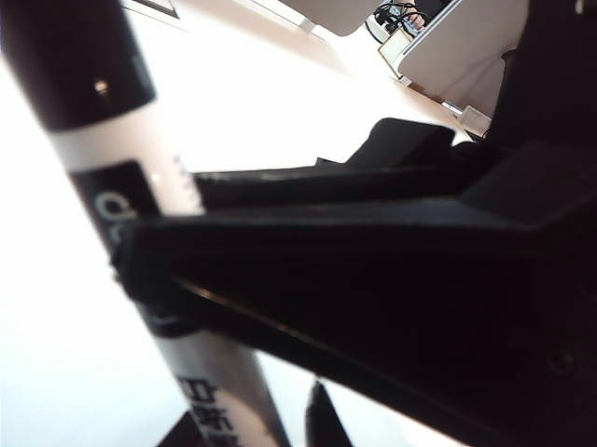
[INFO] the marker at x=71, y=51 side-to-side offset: left by 1.5 cm
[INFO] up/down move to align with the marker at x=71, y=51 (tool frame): up by 7.3 cm
